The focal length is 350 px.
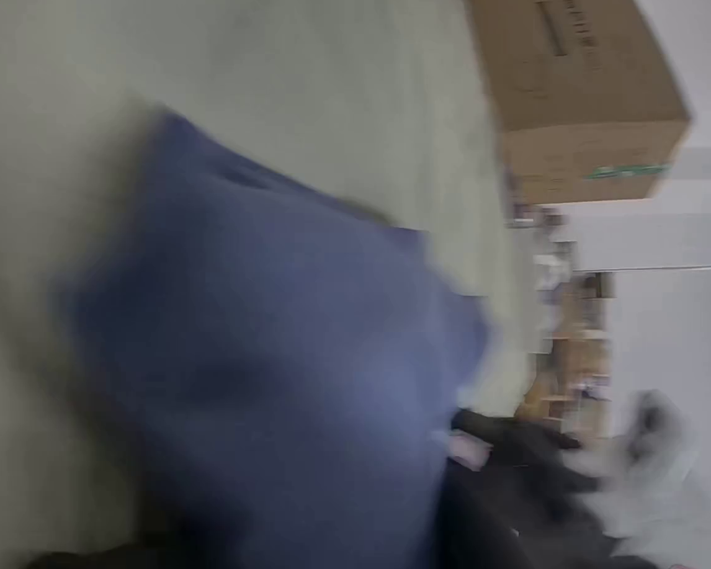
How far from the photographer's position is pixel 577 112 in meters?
0.629

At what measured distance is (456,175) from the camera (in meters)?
0.301

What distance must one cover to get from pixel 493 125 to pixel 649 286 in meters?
2.933

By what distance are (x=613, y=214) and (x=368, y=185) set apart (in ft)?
10.738

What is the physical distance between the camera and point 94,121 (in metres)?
0.057

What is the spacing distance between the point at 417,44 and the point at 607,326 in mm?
3205

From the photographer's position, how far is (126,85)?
63 mm

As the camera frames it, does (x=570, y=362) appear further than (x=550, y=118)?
Yes

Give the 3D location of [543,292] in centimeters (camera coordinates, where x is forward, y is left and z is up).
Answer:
(71.2, -41.5, -1.6)

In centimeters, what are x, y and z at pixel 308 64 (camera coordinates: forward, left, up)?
(12.3, 1.8, 8.9)

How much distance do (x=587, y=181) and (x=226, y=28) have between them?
110.8cm

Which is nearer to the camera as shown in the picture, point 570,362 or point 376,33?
point 376,33

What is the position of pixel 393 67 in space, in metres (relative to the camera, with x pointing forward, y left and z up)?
(0.198, -0.025, 0.139)

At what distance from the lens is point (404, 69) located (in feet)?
0.707

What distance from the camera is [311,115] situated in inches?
4.89

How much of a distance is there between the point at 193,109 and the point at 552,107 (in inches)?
33.02

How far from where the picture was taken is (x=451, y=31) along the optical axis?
1.290 ft

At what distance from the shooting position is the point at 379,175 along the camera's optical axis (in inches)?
6.64

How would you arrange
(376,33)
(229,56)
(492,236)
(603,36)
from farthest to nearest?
(603,36) → (492,236) → (376,33) → (229,56)

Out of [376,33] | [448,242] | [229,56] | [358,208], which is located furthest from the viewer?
[448,242]

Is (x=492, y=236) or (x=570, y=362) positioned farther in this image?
(x=570, y=362)

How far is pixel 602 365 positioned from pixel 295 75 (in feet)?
10.444

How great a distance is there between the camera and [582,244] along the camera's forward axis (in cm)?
259.7
